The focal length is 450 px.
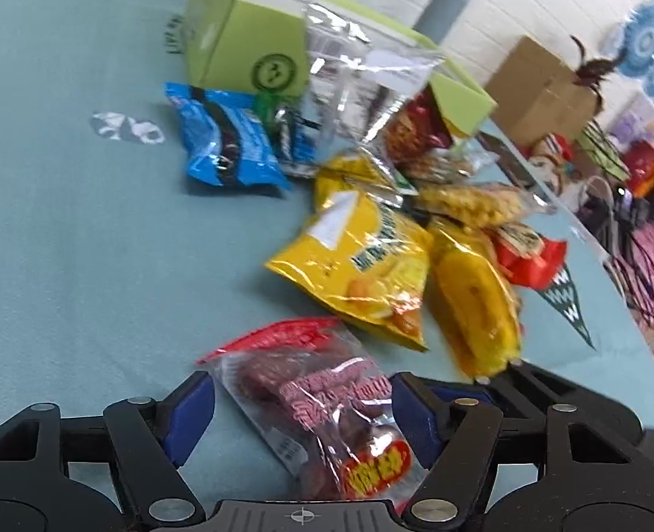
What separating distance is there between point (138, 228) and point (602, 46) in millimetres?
1343

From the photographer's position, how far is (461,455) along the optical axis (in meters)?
0.077

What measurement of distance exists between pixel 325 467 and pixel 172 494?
0.316 feet

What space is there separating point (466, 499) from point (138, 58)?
0.384 m

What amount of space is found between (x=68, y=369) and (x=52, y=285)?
0.139ft

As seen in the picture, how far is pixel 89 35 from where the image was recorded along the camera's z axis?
32.0 centimetres

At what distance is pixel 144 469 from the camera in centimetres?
6.8

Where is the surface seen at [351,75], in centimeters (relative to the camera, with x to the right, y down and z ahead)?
(1.6, -12.1, 26.6)

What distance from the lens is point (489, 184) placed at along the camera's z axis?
33.1 cm

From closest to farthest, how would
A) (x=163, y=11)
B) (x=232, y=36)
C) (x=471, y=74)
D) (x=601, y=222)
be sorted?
(x=232, y=36), (x=163, y=11), (x=601, y=222), (x=471, y=74)

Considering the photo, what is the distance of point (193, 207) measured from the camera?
9.74 inches

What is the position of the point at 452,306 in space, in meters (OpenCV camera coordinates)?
(0.082, 0.026, 0.283)

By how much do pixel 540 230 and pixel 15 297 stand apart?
534 millimetres

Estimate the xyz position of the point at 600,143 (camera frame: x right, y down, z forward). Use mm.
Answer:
(793, -354, 1082)

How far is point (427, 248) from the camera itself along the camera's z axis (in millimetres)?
284

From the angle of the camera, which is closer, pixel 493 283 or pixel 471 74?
pixel 493 283

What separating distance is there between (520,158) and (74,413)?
69.3cm

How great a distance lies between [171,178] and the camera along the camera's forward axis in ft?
0.834

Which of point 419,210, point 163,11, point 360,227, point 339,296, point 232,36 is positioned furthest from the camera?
point 163,11

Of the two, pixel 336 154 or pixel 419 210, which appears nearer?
pixel 336 154

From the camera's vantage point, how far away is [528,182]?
0.584 meters

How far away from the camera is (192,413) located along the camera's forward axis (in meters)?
0.109

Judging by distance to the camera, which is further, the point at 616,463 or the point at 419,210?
the point at 419,210
